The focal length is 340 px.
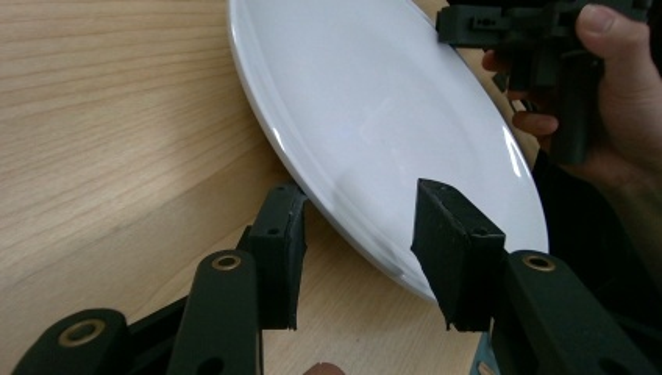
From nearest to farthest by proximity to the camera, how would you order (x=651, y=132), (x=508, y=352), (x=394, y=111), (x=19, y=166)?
1. (x=508, y=352)
2. (x=19, y=166)
3. (x=394, y=111)
4. (x=651, y=132)

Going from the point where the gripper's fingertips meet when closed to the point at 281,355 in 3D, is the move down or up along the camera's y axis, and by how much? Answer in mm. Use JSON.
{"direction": "down", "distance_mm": 50}

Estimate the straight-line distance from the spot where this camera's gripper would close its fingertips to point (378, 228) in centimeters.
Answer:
1.9

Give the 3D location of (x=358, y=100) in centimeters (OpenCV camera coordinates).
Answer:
(1.5, -4.4, 17.3)

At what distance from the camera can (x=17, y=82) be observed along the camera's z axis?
0.330ft

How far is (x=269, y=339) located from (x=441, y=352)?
88mm

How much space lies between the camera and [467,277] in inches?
2.86

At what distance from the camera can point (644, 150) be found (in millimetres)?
229

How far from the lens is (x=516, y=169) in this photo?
0.227 metres

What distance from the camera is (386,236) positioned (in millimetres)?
126

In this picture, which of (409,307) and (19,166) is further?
(409,307)

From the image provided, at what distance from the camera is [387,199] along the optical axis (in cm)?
15.0

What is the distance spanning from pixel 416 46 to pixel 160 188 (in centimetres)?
18.6

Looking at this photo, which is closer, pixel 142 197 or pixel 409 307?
pixel 142 197

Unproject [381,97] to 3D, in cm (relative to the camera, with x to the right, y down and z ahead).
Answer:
(2.9, -4.9, 18.6)

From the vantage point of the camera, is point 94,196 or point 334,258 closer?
point 94,196

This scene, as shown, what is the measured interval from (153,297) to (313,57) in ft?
0.403

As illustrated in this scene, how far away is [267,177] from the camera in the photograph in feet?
0.460

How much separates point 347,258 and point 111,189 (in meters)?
0.092

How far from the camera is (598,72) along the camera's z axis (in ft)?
0.762

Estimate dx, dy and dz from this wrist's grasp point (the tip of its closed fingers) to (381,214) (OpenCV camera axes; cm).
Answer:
(1.0, 0.5, 2.5)

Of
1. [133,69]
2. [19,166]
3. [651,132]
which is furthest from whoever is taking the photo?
[651,132]

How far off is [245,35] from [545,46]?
22.0 centimetres

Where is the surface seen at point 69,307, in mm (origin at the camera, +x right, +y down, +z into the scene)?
(-67, 31, 86)

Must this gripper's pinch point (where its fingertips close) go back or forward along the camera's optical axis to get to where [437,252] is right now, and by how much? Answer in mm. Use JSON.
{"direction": "back", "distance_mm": 28}

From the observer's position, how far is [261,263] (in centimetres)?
7.2
